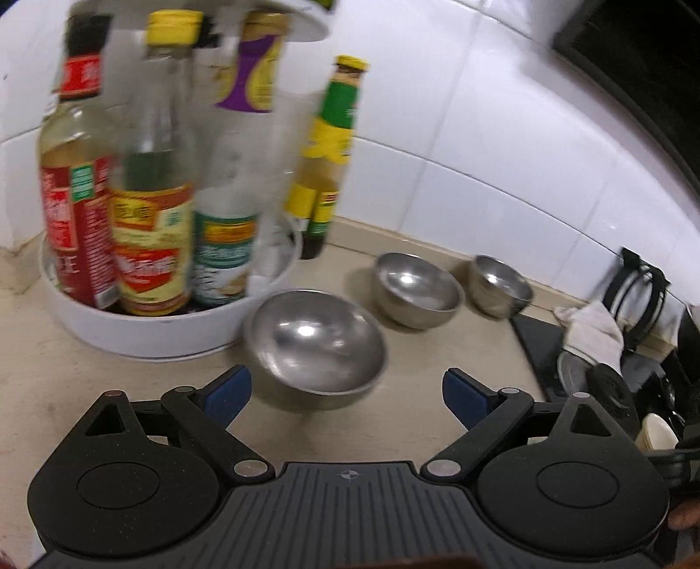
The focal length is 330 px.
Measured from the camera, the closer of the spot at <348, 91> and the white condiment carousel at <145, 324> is the white condiment carousel at <145, 324>.
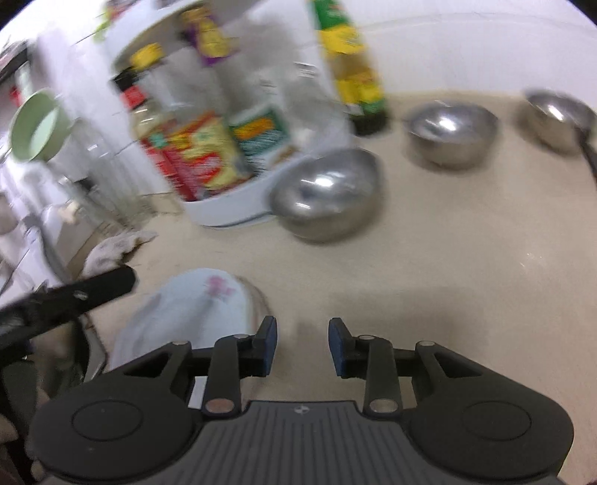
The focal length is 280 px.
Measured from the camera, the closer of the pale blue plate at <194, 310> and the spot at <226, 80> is the pale blue plate at <194, 310>.
